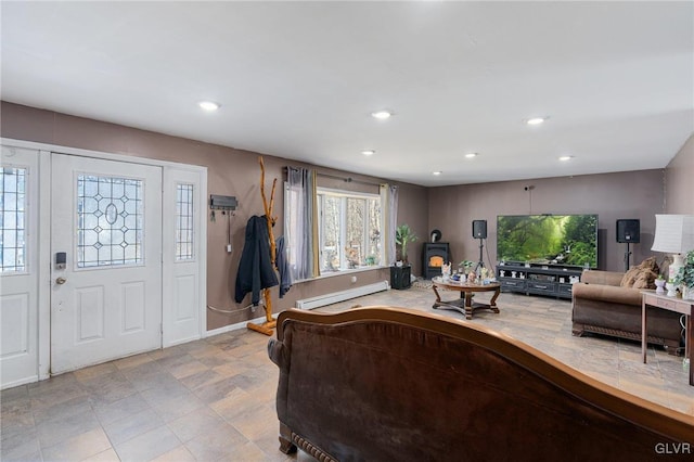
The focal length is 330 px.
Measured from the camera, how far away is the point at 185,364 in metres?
3.26

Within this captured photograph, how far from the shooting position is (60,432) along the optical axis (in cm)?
219

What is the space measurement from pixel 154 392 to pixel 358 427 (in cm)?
203

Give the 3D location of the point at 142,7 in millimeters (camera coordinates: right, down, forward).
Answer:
(-972, -1065, 1549)

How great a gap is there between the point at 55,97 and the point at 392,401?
3357mm

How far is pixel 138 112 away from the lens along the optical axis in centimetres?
296

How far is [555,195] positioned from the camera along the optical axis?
22.1 feet

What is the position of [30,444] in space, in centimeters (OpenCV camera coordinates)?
(-200, 135, 207)

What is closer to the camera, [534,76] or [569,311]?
[534,76]

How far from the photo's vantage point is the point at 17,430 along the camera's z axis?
7.22 feet

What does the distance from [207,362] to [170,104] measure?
8.09 ft

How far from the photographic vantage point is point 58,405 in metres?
2.51

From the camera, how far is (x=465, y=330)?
1.25m

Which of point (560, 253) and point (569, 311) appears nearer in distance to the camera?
point (569, 311)

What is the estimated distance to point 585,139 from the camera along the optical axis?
12.5 feet

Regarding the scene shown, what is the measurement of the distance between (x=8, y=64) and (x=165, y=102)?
0.91 m

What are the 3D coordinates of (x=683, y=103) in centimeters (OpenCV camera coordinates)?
(277, -105, 268)

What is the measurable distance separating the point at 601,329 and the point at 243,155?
5.03m

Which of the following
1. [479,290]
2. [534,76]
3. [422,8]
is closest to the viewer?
[422,8]

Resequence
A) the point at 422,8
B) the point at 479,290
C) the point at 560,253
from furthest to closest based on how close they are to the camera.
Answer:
the point at 560,253 → the point at 479,290 → the point at 422,8

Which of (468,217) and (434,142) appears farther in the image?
(468,217)

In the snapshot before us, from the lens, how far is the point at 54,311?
2.99 metres

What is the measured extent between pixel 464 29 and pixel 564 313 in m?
5.03
